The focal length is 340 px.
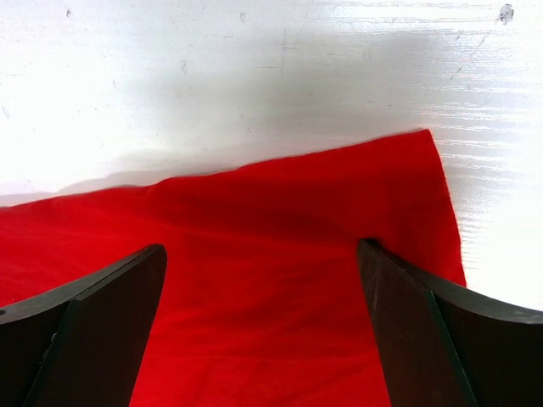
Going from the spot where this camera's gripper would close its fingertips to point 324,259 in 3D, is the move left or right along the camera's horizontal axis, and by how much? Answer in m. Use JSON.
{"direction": "right", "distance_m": 0.030}

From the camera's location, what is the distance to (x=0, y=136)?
19.6 cm

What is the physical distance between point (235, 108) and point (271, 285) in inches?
3.55

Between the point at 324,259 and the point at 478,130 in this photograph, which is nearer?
the point at 478,130

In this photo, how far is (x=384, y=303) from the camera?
116 mm

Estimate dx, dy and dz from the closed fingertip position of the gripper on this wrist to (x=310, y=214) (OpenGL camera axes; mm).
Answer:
(22, 16, -2)

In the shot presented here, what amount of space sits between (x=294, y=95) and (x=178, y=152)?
6.4 centimetres

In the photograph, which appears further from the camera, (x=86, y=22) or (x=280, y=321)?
(x=280, y=321)

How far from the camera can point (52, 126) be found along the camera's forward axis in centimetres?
18.0

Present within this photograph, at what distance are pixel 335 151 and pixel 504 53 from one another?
0.208 ft

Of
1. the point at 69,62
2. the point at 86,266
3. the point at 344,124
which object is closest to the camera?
the point at 344,124

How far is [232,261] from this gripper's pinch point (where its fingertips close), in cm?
3.4

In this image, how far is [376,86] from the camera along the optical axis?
122mm

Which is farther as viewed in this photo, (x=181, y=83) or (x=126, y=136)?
(x=126, y=136)

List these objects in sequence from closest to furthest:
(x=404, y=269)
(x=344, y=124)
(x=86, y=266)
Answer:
(x=404, y=269) < (x=344, y=124) < (x=86, y=266)

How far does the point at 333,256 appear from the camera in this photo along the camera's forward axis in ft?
0.52

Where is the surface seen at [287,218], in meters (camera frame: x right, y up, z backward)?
(0.006, -0.006, -0.154)

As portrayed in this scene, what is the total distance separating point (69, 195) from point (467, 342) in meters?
0.21

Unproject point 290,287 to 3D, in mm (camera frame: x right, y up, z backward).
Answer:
(9, -42, -172)

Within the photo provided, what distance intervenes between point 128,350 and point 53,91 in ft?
0.45

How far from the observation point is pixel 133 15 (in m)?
0.14

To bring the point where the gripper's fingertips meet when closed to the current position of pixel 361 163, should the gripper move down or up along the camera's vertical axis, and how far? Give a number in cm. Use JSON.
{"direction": "up", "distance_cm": 3.6}

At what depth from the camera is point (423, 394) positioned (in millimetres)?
86

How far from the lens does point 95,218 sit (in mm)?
194

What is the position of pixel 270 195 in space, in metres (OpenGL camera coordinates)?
(-0.001, 0.005, -0.152)

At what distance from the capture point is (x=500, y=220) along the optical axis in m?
0.13

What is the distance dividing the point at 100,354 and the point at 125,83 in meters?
0.12
